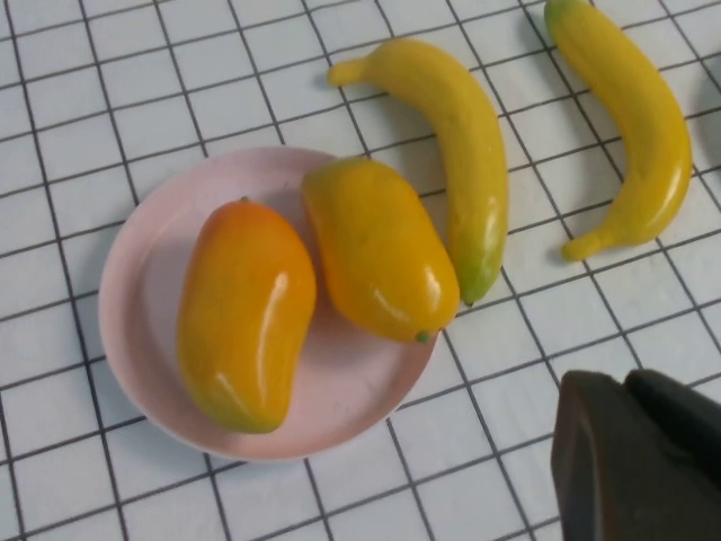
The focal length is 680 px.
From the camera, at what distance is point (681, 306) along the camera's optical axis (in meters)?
0.381

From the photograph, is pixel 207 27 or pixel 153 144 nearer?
pixel 153 144

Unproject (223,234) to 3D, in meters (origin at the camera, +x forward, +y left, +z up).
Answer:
(0.330, 0.064, 0.022)

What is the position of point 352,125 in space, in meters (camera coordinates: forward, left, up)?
(0.430, 0.002, 0.098)

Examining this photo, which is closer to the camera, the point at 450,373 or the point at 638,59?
the point at 450,373

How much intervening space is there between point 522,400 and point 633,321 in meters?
0.079

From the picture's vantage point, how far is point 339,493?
342mm

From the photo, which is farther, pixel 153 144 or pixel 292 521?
pixel 153 144

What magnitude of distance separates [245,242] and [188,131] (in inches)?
5.30

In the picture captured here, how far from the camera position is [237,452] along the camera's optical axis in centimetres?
33.3

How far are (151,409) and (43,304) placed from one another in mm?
96

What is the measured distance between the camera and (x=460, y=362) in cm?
36.9

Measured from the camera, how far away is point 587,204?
40.5cm

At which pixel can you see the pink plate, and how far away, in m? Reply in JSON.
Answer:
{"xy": [141, 258], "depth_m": 0.383}

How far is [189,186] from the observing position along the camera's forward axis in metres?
0.394

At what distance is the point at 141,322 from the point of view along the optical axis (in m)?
0.371

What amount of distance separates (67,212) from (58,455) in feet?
0.464

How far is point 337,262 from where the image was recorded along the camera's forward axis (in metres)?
0.339
